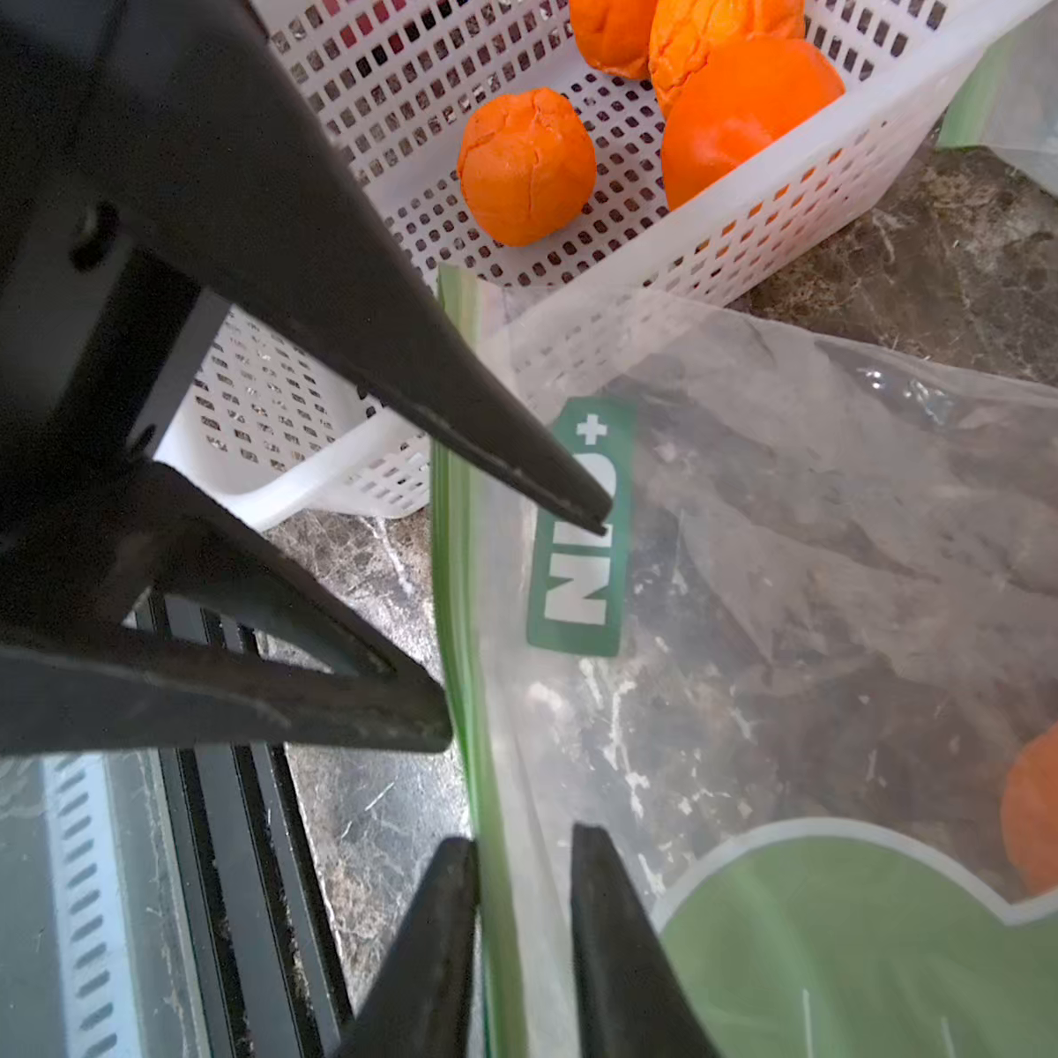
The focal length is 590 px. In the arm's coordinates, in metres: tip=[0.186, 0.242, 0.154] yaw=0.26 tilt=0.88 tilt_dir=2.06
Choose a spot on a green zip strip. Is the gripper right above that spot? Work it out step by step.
Green zip strip: at (486, 828)
Spot straight below the gripper: (526, 863)
Gap right in the picture ~ -0.004 m
Gap up in the picture ~ 0.005 m
Picture right, in the arm's axes = (cos(yaw), sin(yaw)) = (cos(0.26), sin(0.26)) = (0.966, 0.257)
Picture up, in the arm's axes = (-sin(yaw), cos(yaw)) = (-0.257, 0.966)
Move = gap right * picture right + gap up * picture up = -0.004 * (0.966, 0.257) + 0.005 * (-0.257, 0.966) = (-0.005, 0.004) m
New position = tip + move = (0.186, 0.242) + (-0.005, 0.004) = (0.181, 0.246) m
Length of the move = sqrt((-0.005)**2 + 0.004**2) = 0.006 m
Lined up (within 0.02 m)? 0.006 < 0.02, so yes
